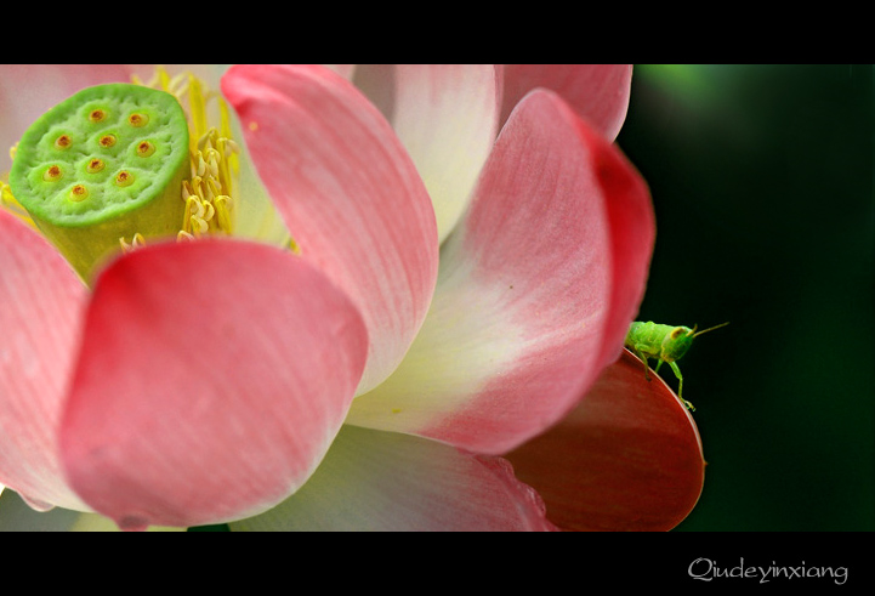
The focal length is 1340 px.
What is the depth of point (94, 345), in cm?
16.5
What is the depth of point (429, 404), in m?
0.213
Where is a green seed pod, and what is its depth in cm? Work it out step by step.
Position in the image: (104, 171)
Edges: (41, 230), (175, 101)
Apparent size = sqrt((175 - 41)^2 + (230 - 101)^2) = 186 px
Physical size: about 3.2 cm
Depth = focal length * physical size / apparent size = 1340 * 3.2 / 186 = 23.1 cm
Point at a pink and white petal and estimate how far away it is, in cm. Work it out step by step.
Position in the image: (526, 290)
Edges: (449, 440), (602, 141)
Apparent size = sqrt((602 - 449)^2 + (440 - 141)^2) = 336 px
Physical size: about 5.2 cm
Depth = focal length * physical size / apparent size = 1340 * 5.2 / 336 = 20.7 cm
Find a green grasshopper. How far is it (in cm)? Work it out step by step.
Position in the image: (663, 346)
Edges: (629, 330), (682, 356)
Apparent size = sqrt((682 - 629)^2 + (356 - 330)^2) = 59 px
Physical size: about 1.1 cm
Depth = focal length * physical size / apparent size = 1340 * 1.1 / 59 = 25.0 cm
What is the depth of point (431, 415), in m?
0.211
